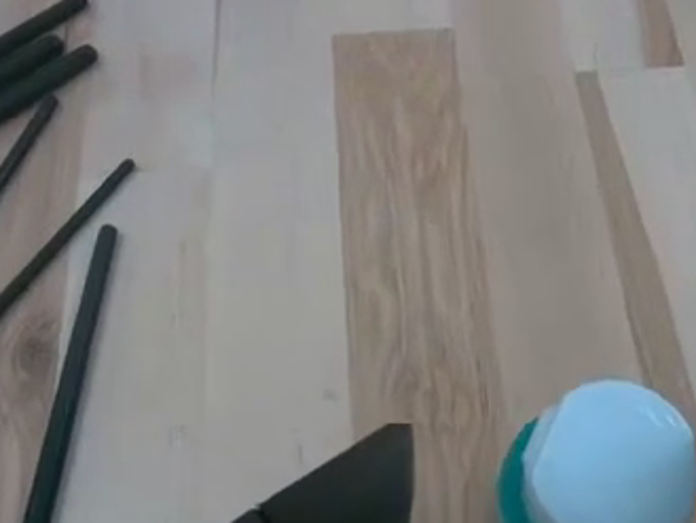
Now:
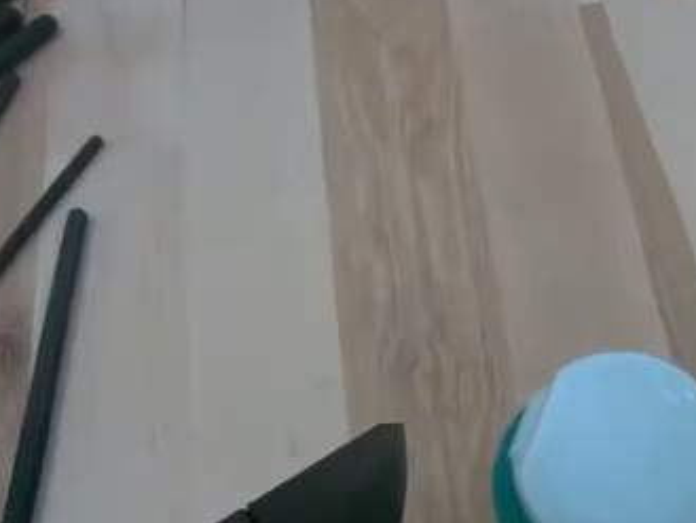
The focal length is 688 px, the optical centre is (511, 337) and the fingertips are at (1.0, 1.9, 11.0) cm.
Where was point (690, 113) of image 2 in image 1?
[670, 176]
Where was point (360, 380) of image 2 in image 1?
[365, 397]
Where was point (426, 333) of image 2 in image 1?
[426, 358]
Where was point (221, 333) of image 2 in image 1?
[238, 347]
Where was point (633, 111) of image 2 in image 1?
[620, 171]
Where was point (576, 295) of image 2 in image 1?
[563, 331]
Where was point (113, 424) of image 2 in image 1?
[134, 426]
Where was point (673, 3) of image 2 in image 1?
[660, 77]
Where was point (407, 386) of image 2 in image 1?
[407, 405]
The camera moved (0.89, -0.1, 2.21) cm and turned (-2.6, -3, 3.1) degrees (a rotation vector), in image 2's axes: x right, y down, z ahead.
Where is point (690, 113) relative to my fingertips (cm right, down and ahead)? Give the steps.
Same point in image 1: (670, 176)
Lens distortion: small
Without the rotation = (670, 176) rotated by (2.6, 3, -3.1) degrees = (701, 131)
Disparity in y = 131 - 113 = 18 px
Pixels from centre = 131 - 337 = -206 px
Depth = (focal length * move down - pixels from centre * move ahead) / disparity = (688 * (-0.1) - (-206) * 2.21) / 18 = (-68.8 - (-455.26)) / 18 = 386.46 / 18 = 21.5 cm
Right of the camera = (x - centre x) * depth / focal length = (690 - 511) * 21.5 / 688 = 5.6 cm
Down from the camera = (y - centre y) * depth / focal length = (113 - 337) * 21.5 / 688 = -7.0 cm
From the fingertips = (right, down, depth) - fingertips = (5.6, -7.0, 21.5) - (1.0, 1.9, 11.0) = (4.6, -8.9, 10.5) cm
Would the fingertips close on that exact spot? no
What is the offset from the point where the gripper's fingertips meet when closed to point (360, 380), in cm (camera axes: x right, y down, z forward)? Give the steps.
Same point in image 1: (365, 397)
Lens distortion: small
Without the rotation = (365, 397) rotated by (2.6, 3, -3.1) degrees = (405, 372)
Disparity in x = 405 - 360 = 45 px
Pixels from centre = 405 - 511 = -106 px
Depth = (focal length * move right - pixels from centre * move ahead) / disparity = (688 * 0.89 - (-106) * 2.21) / 45 = (612.32 - (-234.26)) / 45 = 846.58 / 45 = 18.8 cm
Right of the camera = (x - centre x) * depth / focal length = (360 - 511) * 18.8 / 688 = -4.1 cm
Down from the camera = (y - centre y) * depth / focal length = (380 - 337) * 18.8 / 688 = 1.2 cm
From the fingertips = (right, down, depth) - fingertips = (-4.1, 1.2, 18.8) - (1.0, 1.9, 11.0) = (-5.1, -0.7, 7.8) cm
Would the fingertips close on that exact spot? no
